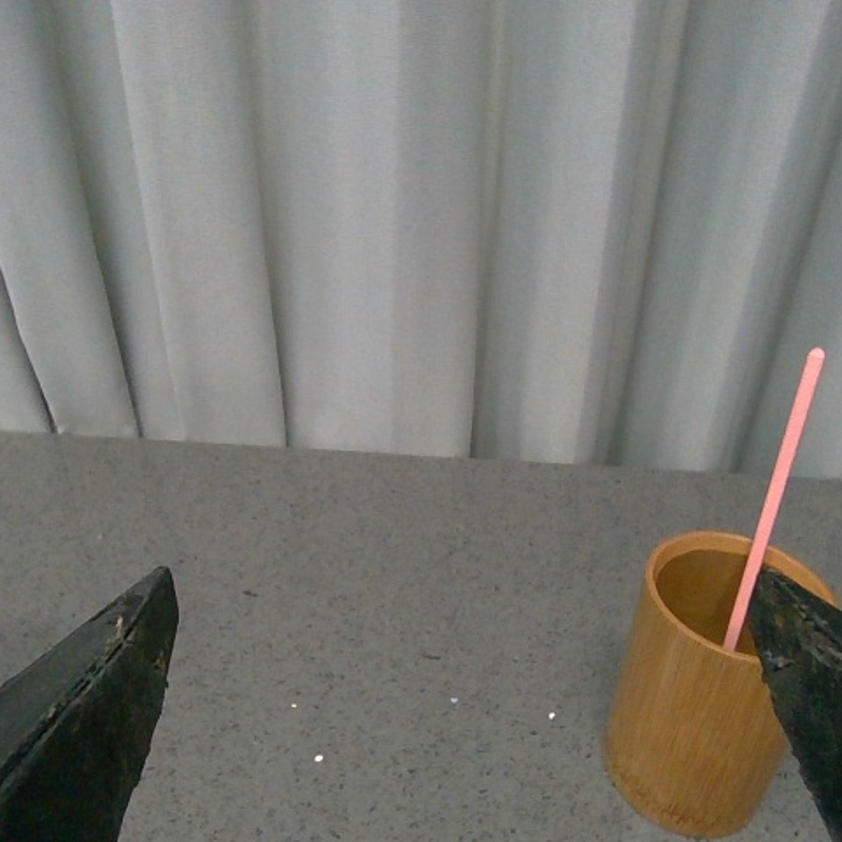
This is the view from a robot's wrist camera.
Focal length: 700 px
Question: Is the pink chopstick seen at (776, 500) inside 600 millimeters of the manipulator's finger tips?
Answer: yes

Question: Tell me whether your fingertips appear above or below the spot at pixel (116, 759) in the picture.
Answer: above

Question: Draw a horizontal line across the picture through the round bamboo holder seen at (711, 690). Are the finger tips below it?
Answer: no

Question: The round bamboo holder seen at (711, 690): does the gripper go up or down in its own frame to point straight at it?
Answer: down

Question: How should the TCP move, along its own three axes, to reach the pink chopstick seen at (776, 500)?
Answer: right by 170 millimeters, down by 120 millimeters, forward by 187 millimeters

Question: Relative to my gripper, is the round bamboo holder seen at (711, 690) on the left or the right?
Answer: right

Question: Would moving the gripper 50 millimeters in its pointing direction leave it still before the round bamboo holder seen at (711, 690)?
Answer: yes

